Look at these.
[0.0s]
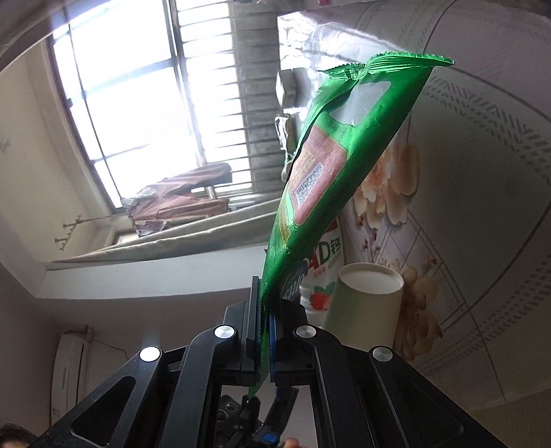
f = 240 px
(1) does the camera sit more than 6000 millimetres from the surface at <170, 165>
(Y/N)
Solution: N
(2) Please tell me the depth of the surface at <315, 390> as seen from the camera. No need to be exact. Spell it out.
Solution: sixty-one millimetres
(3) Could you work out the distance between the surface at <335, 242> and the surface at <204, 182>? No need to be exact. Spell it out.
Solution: one thousand nine hundred sixty-nine millimetres
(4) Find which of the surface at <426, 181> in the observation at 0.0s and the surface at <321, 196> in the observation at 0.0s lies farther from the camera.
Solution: the surface at <426, 181> in the observation at 0.0s
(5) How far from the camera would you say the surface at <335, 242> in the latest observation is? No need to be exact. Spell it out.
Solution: three hundred twenty-five millimetres
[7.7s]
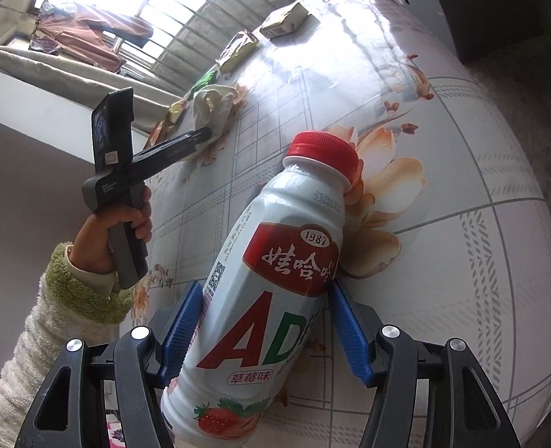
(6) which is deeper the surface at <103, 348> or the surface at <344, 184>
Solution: the surface at <344, 184>
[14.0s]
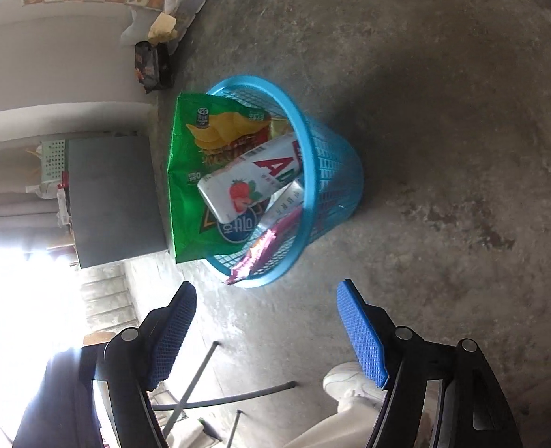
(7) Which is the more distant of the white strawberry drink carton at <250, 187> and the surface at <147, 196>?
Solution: the surface at <147, 196>
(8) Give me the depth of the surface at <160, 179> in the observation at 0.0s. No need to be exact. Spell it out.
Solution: two thousand three hundred sixty-eight millimetres
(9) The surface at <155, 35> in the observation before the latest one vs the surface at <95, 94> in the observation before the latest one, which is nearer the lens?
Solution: the surface at <95, 94> in the observation before the latest one
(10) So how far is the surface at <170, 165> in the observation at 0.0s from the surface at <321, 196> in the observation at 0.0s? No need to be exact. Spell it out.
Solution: two thousand five hundred seventy-five millimetres
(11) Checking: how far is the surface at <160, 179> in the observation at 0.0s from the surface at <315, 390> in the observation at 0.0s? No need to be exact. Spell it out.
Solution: two thousand six hundred seventy-three millimetres
